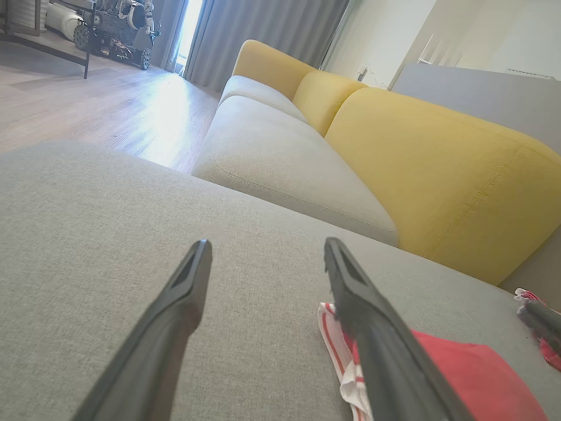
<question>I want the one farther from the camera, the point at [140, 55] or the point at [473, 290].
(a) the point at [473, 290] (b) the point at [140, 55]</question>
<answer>b</answer>
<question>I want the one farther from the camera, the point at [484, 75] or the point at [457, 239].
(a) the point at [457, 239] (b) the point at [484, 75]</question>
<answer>b</answer>
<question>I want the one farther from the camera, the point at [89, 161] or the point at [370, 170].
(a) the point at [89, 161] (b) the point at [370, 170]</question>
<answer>b</answer>
